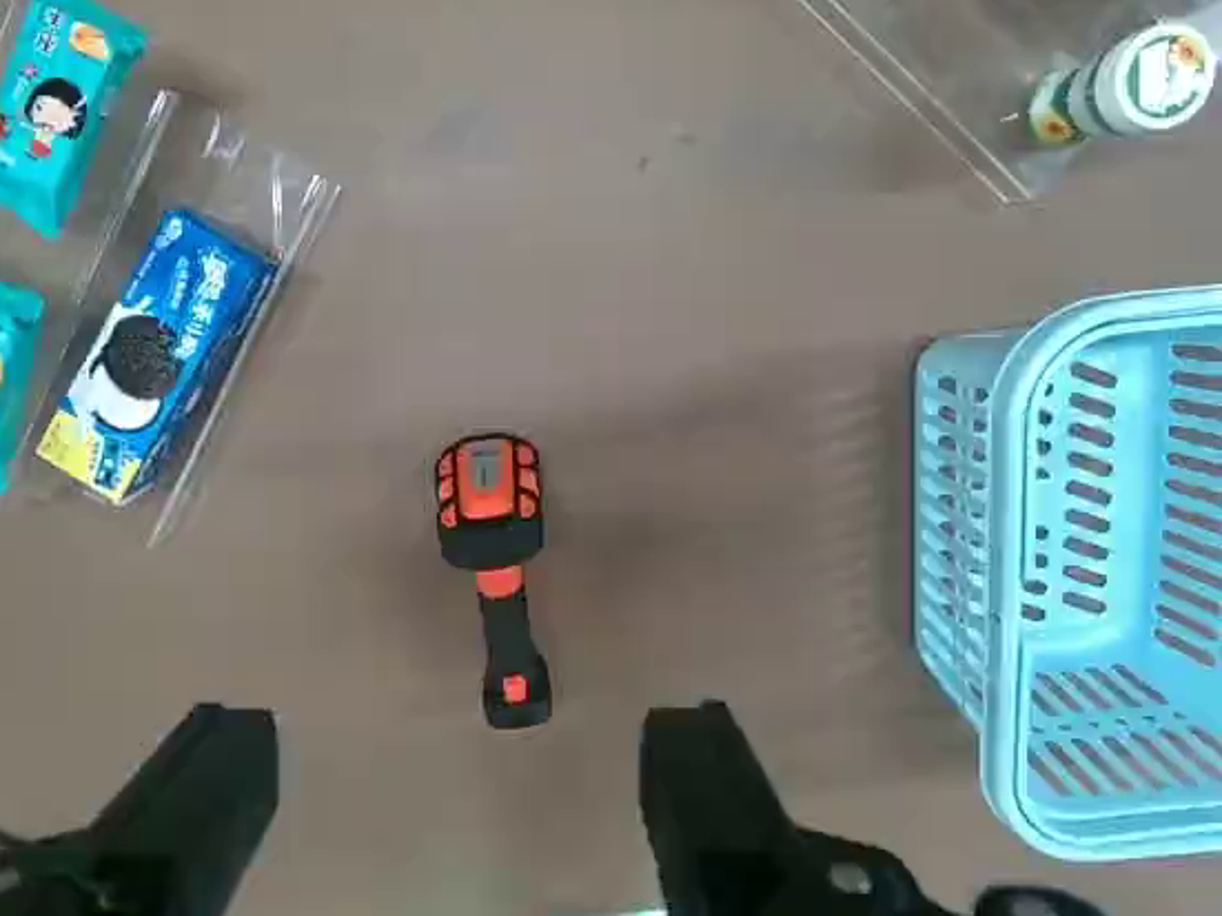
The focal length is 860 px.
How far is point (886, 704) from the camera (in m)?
0.66
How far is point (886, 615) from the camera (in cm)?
64.8
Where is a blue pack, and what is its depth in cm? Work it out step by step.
Pixel: (165, 347)
Opposite edges: (86, 487), (228, 236)
Size in pixels = √((228 - 86)² + (487 - 236)²) = 288 px
Physical size ≈ 18.1 cm
Depth = focal length · physical size / size in pixels = 860 · 18.1 / 288 = 54.0 cm
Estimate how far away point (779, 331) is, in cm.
60.0
